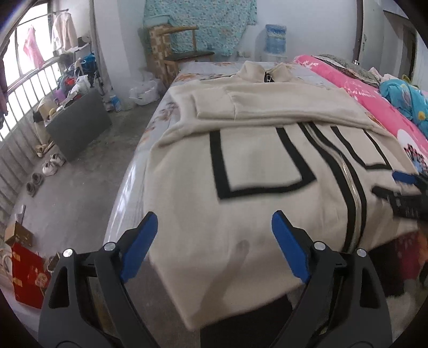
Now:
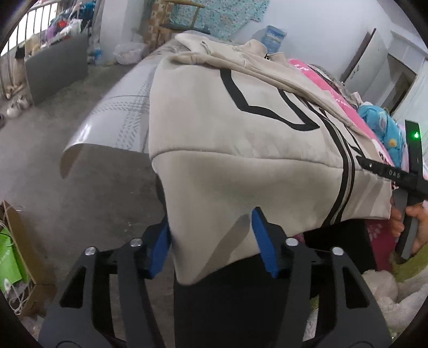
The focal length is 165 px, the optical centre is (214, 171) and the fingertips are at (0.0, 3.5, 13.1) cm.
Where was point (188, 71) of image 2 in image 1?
[174, 158]
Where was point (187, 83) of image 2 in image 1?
[171, 183]
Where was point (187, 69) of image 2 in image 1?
[174, 154]
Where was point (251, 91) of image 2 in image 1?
[239, 158]
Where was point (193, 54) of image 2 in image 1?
[178, 128]
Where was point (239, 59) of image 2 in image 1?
[230, 106]
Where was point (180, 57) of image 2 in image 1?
[166, 139]
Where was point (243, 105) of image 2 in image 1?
[224, 193]
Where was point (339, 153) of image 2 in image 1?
[342, 198]
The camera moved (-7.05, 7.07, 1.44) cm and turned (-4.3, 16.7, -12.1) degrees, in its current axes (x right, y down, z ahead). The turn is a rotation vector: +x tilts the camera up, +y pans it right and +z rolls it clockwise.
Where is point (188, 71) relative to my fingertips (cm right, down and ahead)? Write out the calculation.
Same point in image 1: (174, 158)
Lens distortion: large, but it has little effect on this depth
Corrected for the turn = (174, 158) rotated by (4.3, -16.7, 12.1) degrees = (123, 128)
Parallax in x = 123 − 188 = -65 px
Pixels from centre = 123 − 214 = -91 px
Depth = (focal length × move right − pixels from centre × move ahead) / parallax = (165 × (-7.05) − (-91) × 1.44) / (-65) = (-1163.25 − (-131.04)) / (-65) = -1032.21 / (-65) = 15.9 cm
Right of the camera ≈ -2.9 cm
Down from the camera ≈ -11.2 cm
Offset = (right, down, depth) − fingertips = (-2.9, -11.2, 15.9) − (0.0, 3.5, 13.1) = (-2.9, -14.7, 2.8) cm
Is that point where the fingertips would close? no
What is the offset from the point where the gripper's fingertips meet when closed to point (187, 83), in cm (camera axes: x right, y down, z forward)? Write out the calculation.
Same point in image 1: (171, 183)
Lens distortion: large, but it has little effect on this depth
Corrected for the turn = (171, 183) rotated by (4.3, -16.7, 12.1) degrees = (114, 155)
Parallax in x = 114 − 187 = -73 px
Pixels from centre = 114 − 214 = -100 px
Depth = (focal length × move right − pixels from centre × move ahead) / parallax = (165 × (-7.05) − (-100) × 1.44) / (-73) = (-1163.25 − (-144)) / (-73) = -1019.25 / (-73) = 14.0 cm
Right of the camera ≈ -2.6 cm
Down from the camera ≈ -8.3 cm
Offset = (right, down, depth) − fingertips = (-2.6, -8.3, 14.0) − (0.0, 3.5, 13.1) = (-2.6, -11.8, 0.9) cm
Is that point where the fingertips would close? no
